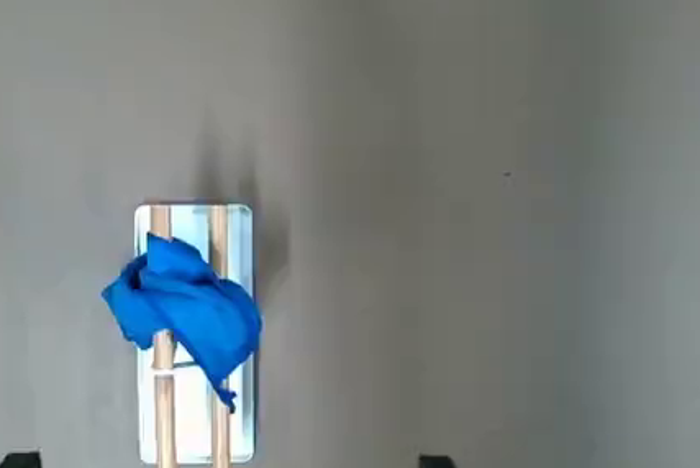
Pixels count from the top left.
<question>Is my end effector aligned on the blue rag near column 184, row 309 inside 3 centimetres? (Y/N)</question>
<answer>N</answer>
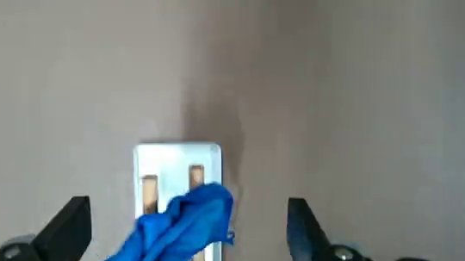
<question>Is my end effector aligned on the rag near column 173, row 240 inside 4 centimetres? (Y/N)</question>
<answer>N</answer>
